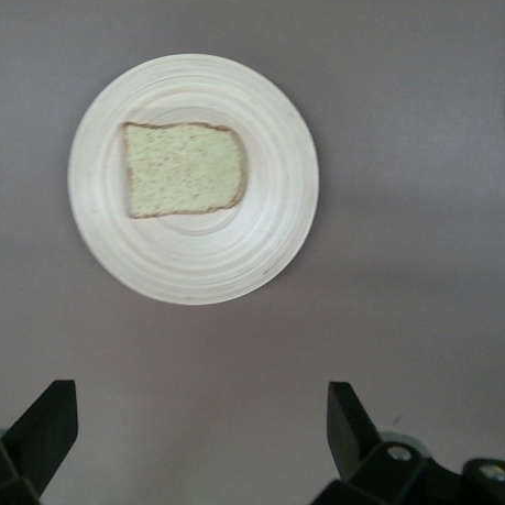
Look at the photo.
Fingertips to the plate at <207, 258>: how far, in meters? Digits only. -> 0.398
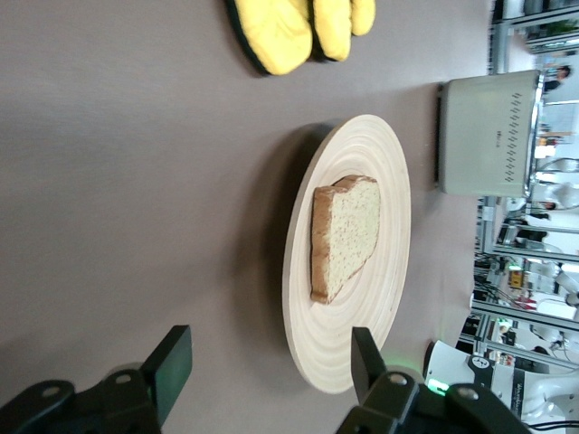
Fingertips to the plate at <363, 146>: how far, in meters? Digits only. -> 0.281
